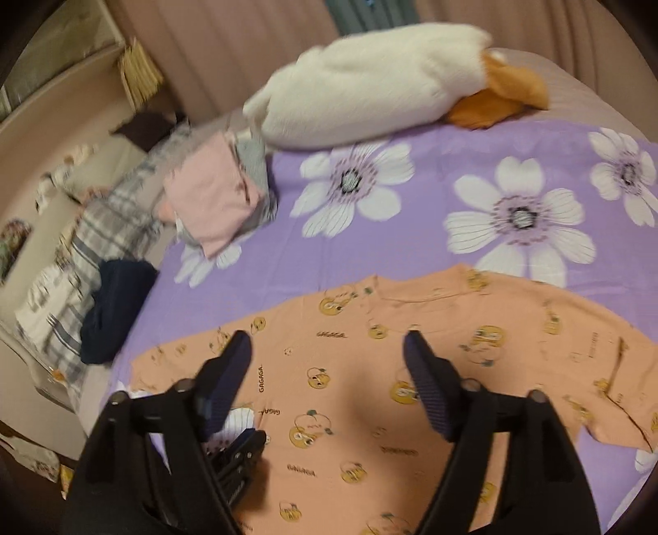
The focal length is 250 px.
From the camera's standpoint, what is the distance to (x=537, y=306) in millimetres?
201

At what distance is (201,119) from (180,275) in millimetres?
1225

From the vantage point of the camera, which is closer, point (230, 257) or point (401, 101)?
point (401, 101)

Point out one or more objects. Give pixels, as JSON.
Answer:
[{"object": "dark navy garment", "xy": [111, 305]}]

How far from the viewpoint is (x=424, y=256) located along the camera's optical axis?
305 mm

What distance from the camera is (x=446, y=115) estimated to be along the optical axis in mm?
353

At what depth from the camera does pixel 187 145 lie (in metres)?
0.83

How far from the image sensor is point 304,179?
0.49 metres

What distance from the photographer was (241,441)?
231 mm

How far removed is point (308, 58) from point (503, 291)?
48.4 centimetres

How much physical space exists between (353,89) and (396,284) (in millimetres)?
309

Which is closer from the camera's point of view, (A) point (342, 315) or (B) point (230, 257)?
(A) point (342, 315)

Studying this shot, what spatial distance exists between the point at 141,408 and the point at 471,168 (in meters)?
0.46

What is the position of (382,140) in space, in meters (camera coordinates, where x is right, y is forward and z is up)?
(0.095, 0.408, 0.232)

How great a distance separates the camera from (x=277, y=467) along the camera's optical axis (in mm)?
203

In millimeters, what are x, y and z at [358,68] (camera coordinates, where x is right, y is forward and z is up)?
(45, 306, 319)

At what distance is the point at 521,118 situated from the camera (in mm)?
298

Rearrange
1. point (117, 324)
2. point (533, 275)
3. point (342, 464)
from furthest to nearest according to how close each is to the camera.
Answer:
point (117, 324), point (533, 275), point (342, 464)
